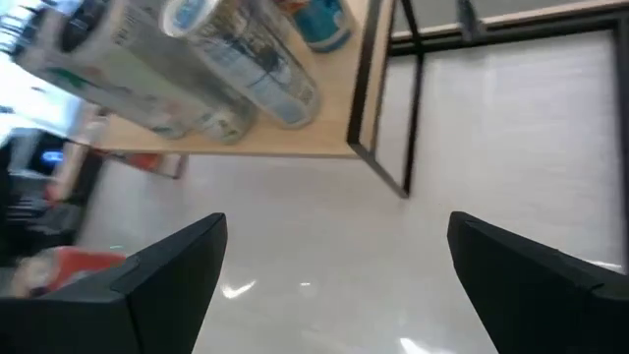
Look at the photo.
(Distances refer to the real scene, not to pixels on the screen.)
[request] Let me check the distance from pixel [539, 83] to pixel [398, 331]. Use a full sentence.
[reply] The direct distance between pixel [539, 83] and pixel [398, 331] works out to 12.6 in.
[request] Let me check the distance from pixel [352, 234] to pixel [125, 184]. Use a full sentence.
[reply] The direct distance between pixel [352, 234] and pixel [125, 184] works out to 17.6 in.
[request] Let me check the distance from pixel [213, 16] to pixel [259, 278]. Use a full sentence.
[reply] The direct distance between pixel [213, 16] and pixel [259, 278] works out to 12.7 in.
[request] Along the viewing direction, how far away is pixel [213, 16]? Use a full sentence.
[reply] The camera sees pixel [213, 16] at a depth of 6.8 in.
[request] I need to know if pixel [125, 184] is closer than 10 in to the camera. Return a boolean.
[reply] False
[request] What's the front-to-back distance from pixel [569, 282] to pixel [259, 278], relative to the camera? Use a full sentence.
[reply] Along the optical axis, pixel [259, 278] is offset behind pixel [569, 282] by 13.7 in.
